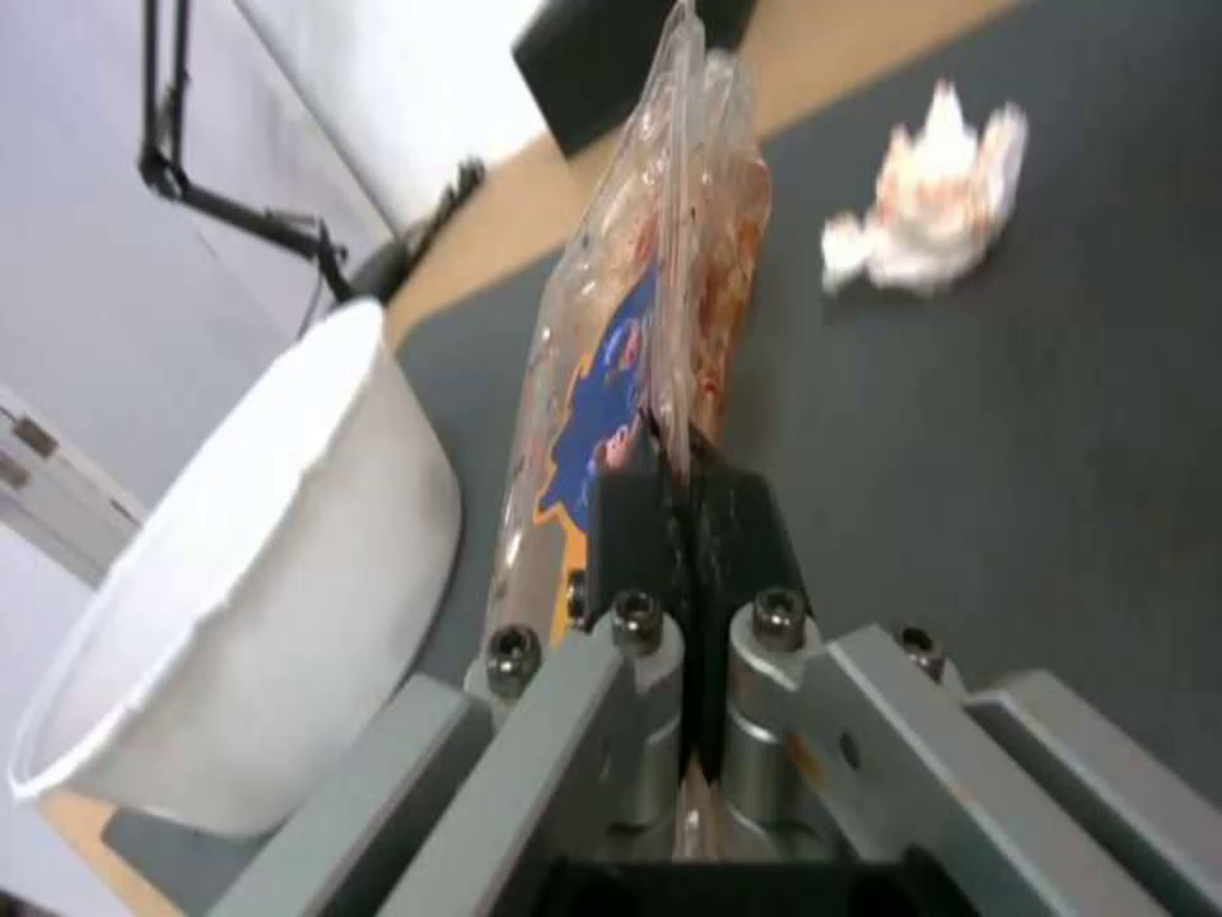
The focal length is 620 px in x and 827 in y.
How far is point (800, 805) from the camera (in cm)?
9.1
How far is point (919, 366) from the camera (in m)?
0.223
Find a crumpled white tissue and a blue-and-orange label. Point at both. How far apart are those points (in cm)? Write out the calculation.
Crumpled white tissue: pixel (927, 210), depth ≈ 22.7 cm
Blue-and-orange label: pixel (637, 344), depth ≈ 16.2 cm
Difference across the image ≈ 11.9 cm
Depth difference = 22.7 − 16.2 = 6.5 cm
Distance = √(difference across the image² + depth difference²) = √(11.9² + 6.5²) = 13.6 cm
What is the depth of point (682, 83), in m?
0.161
